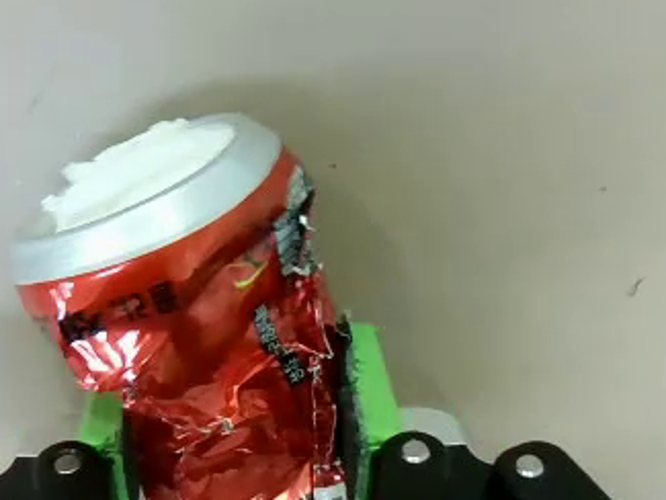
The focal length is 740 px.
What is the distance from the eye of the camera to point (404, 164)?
16.0 centimetres

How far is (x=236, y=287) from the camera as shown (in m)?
0.118

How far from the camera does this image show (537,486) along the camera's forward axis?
0.324 feet

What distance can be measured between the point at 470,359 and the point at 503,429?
24 mm

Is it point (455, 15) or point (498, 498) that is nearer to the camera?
point (498, 498)

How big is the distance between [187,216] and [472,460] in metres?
0.058

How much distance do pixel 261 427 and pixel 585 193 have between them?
0.095 metres

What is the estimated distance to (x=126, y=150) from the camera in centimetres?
11.9

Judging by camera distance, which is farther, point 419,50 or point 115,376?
point 419,50

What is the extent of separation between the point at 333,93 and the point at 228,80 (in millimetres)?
22

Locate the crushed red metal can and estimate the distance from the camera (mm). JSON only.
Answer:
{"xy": [183, 283], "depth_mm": 113}

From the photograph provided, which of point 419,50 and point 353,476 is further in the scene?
point 419,50

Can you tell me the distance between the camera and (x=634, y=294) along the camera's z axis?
0.182m

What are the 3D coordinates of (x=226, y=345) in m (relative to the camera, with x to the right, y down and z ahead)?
(-0.017, 0.016, 0.120)

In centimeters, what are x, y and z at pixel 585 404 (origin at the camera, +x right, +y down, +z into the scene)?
(6.8, 4.2, 19.1)

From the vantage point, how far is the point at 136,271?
11.0 centimetres

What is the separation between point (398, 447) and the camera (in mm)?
107

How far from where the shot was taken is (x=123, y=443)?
11.4 centimetres
